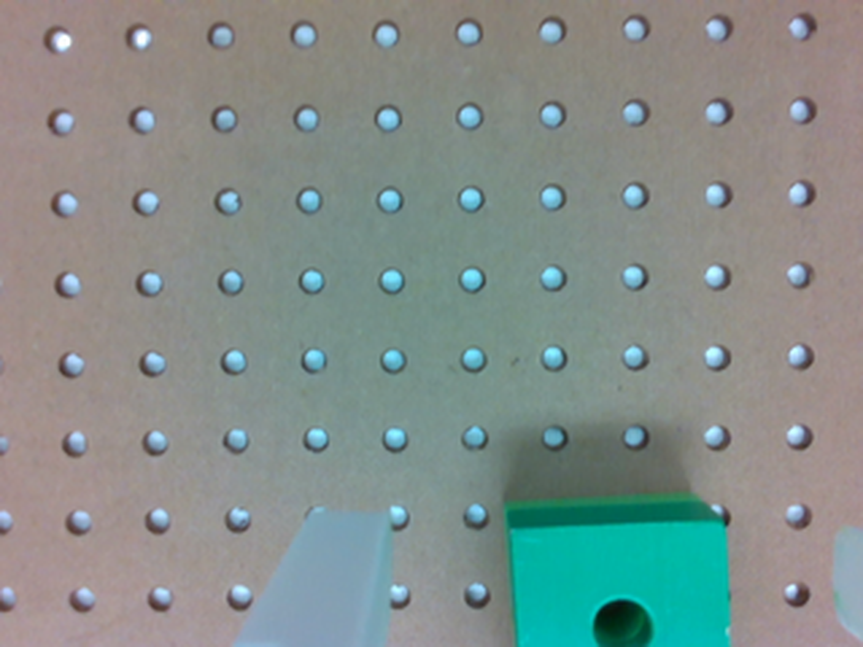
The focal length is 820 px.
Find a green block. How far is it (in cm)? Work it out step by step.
Position in the image: (621, 572)
Edges: (511, 570), (726, 570)
Span in pixels = 726 - 511 = 215 px
Real span ≈ 6.0 cm
Depth = focal length · real span / span in pixels = 820 · 6.0 / 215 = 22.9 cm
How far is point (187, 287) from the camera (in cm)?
26.1
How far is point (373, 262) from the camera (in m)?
0.26
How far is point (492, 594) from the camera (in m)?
0.27
